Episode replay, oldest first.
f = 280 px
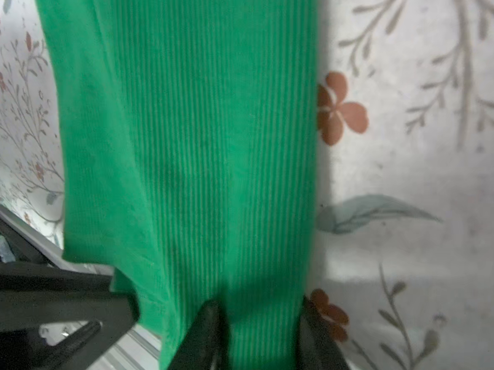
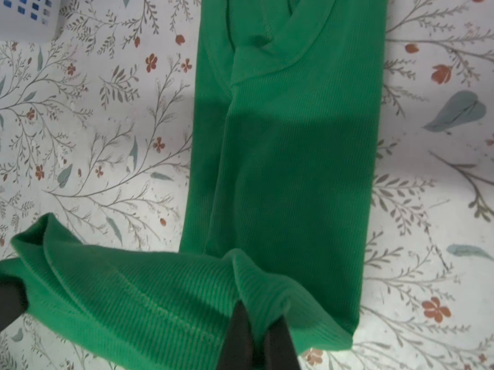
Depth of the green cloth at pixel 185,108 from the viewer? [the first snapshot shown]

9.2 cm

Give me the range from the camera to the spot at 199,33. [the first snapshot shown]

8.3 cm

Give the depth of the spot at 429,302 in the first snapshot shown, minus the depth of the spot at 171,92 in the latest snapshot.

-19.4 cm

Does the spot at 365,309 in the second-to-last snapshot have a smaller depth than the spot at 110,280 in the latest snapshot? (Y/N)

Y

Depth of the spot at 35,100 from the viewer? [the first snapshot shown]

19.5 cm

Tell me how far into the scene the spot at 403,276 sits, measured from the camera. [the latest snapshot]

18.3 cm

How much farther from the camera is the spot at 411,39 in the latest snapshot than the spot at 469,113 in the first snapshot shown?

12.0 cm

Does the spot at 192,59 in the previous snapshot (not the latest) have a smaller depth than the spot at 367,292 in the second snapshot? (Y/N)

Y

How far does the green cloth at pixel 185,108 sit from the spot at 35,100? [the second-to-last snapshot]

16.4 cm

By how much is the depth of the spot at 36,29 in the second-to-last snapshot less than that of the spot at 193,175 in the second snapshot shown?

8.2 cm

